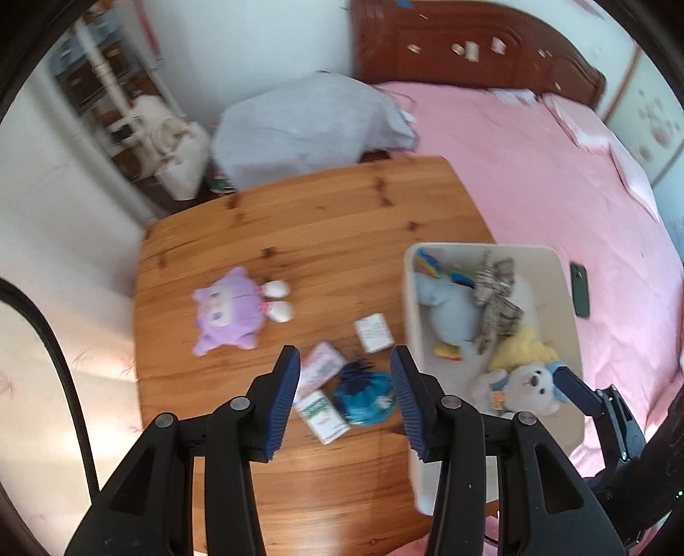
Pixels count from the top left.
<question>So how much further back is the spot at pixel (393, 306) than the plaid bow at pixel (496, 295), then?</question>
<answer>Roughly 6 cm.</answer>
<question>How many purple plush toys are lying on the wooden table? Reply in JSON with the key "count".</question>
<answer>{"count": 1}</answer>
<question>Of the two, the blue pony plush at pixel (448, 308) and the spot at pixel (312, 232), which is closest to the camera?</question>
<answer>Going with the blue pony plush at pixel (448, 308).</answer>
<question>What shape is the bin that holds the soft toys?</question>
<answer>The bin is a rectangle with rounded corners.</answer>
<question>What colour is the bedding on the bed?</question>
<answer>Light pink</answer>
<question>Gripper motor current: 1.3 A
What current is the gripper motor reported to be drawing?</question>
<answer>The gripper motor is reported to be drawing 1.3 A.</answer>
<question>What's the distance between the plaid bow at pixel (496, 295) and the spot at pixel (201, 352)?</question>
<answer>About 38 cm apart.</answer>
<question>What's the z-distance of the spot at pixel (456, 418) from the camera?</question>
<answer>It's about 7 cm away.</answer>
